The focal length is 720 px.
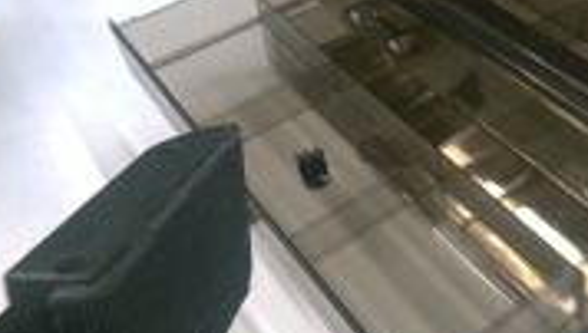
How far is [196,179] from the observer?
84 mm

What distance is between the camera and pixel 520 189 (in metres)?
0.233

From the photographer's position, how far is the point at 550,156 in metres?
0.212

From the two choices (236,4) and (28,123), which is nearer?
(236,4)

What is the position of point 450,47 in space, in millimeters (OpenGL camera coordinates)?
(53, 40, -235)

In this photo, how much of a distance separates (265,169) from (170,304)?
265 millimetres

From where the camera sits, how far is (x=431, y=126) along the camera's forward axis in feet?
0.871

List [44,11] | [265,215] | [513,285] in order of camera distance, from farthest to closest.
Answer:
[44,11], [513,285], [265,215]

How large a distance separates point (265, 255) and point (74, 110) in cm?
14.8

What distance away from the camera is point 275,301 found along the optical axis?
0.289 m

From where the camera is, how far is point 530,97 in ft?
0.678

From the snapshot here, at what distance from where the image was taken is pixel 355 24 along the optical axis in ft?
0.940

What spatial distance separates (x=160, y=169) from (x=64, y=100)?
33.2cm

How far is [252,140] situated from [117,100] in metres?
0.082

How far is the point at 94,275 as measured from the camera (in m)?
0.068

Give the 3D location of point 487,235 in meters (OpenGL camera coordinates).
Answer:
(0.073, -0.027, -0.266)

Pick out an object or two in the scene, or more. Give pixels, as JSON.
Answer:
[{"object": "drawer", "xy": [289, 219]}]

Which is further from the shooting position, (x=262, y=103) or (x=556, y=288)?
(x=262, y=103)
